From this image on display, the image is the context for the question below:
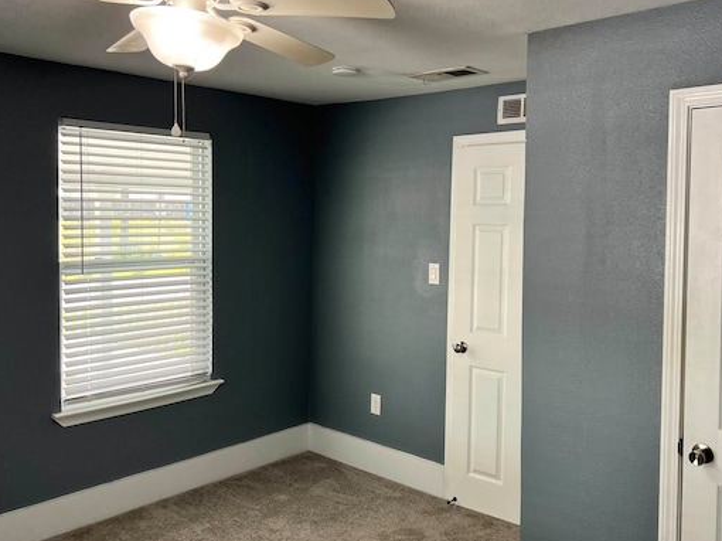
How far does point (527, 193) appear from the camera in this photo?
273 centimetres

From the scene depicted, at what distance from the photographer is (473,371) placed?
3.90m

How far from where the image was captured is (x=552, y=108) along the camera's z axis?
2645 millimetres

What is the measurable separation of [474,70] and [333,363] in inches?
86.6

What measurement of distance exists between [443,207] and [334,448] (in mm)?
1796

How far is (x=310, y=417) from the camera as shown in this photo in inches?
190

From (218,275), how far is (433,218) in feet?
4.37

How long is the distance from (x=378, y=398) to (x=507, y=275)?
1.25m

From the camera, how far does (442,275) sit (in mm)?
4036

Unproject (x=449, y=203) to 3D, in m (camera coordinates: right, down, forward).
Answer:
(0.51, -0.39, 3.97)

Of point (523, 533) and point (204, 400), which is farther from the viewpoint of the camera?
point (204, 400)

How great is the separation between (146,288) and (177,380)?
1.91ft

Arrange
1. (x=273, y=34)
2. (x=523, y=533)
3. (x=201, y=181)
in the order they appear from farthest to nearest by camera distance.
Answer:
(x=201, y=181) → (x=523, y=533) → (x=273, y=34)

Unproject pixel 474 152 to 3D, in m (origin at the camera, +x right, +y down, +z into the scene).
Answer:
(0.63, -0.66, 3.81)

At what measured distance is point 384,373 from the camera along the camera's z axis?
436 cm

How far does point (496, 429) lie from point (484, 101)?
180 centimetres

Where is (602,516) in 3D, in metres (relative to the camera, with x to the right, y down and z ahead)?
(0.89, 0.91, 2.58)

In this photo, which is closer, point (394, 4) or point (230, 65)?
point (394, 4)

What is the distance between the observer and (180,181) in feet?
13.0

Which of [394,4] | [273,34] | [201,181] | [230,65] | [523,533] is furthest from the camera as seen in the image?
[201,181]

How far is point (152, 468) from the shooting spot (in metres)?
3.96

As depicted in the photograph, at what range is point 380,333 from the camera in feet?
14.4
